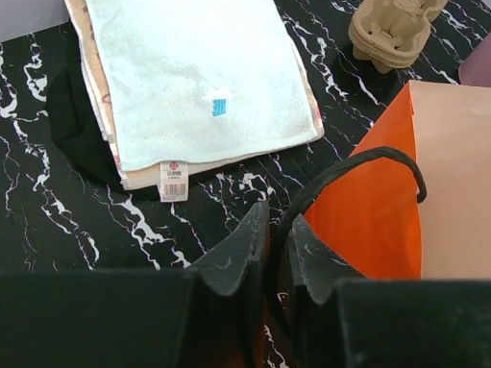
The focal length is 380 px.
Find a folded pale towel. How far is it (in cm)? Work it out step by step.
Position in the image: (192, 59)
Edges: (88, 95), (285, 28)
Span in the image = sqrt((285 - 88)^2 + (95 - 28)^2) = 208 px
Actual span: about 25.8 cm
Distance from the camera = focal length * actual span / span in the image = 380 * 25.8 / 208 = 47.1 cm
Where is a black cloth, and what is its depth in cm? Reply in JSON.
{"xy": [71, 125], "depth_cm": 41.0}
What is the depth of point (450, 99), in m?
0.221
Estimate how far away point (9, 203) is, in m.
0.389
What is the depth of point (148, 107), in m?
0.427
